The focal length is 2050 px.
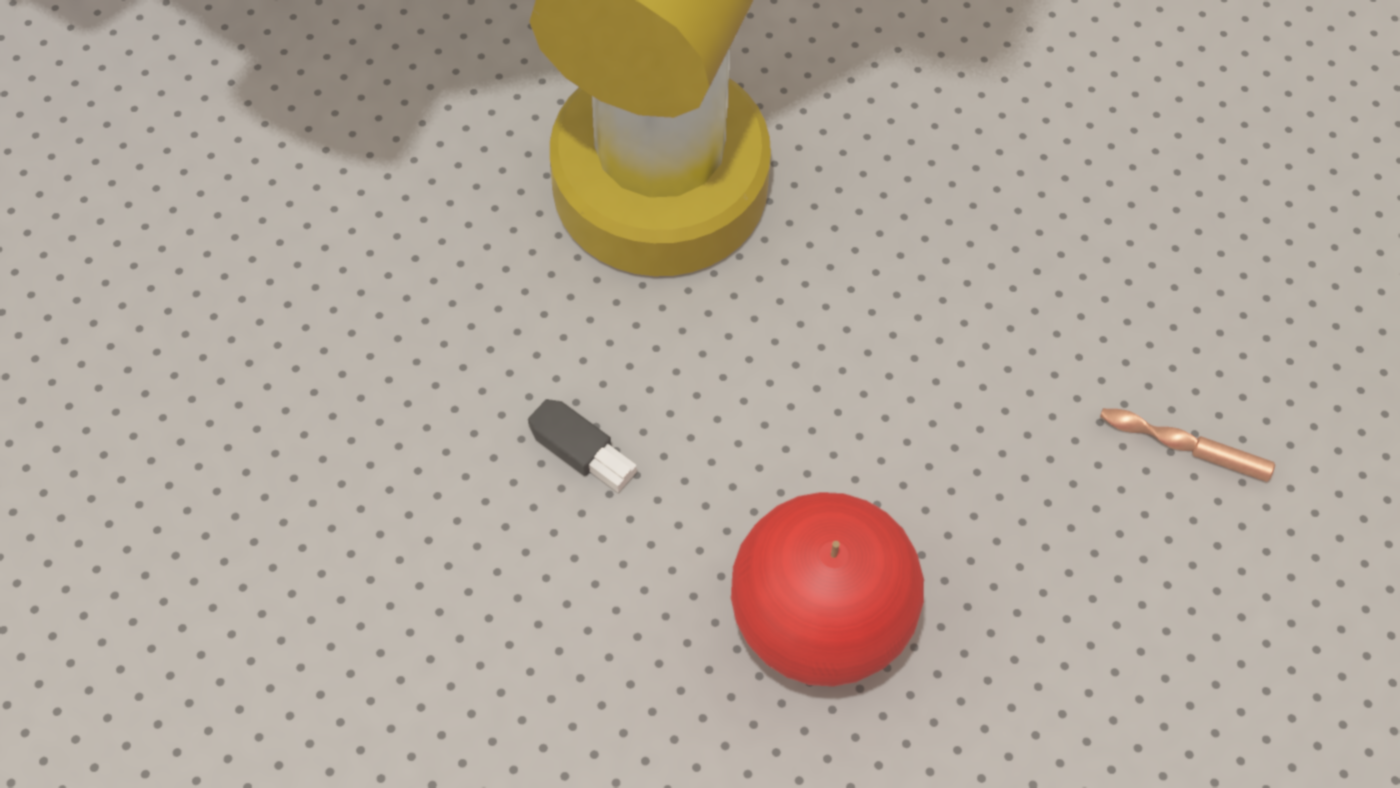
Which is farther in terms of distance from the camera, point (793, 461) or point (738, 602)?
point (793, 461)

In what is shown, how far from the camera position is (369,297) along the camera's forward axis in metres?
0.861

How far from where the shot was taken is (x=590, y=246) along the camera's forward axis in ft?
2.826

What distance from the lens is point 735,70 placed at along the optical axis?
0.916 metres

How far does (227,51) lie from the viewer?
91.6 cm

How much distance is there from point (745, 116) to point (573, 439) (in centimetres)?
15.8

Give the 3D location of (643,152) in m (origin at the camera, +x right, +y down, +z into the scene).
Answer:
(-0.022, -0.096, 0.816)

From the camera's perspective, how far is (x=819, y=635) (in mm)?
737

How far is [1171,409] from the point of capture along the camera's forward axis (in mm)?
844

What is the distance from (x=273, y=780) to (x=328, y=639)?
0.190 ft

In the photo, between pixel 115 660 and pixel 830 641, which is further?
pixel 115 660

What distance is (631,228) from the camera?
0.838 m

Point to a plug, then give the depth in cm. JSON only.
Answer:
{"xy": [579, 443], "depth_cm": 81.9}

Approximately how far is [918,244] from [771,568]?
0.644 feet

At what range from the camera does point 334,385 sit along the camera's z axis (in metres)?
0.842

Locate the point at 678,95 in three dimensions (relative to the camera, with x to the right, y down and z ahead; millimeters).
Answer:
(-8, -109, 749)

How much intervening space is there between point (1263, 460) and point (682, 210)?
255mm

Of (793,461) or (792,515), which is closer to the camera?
(792,515)
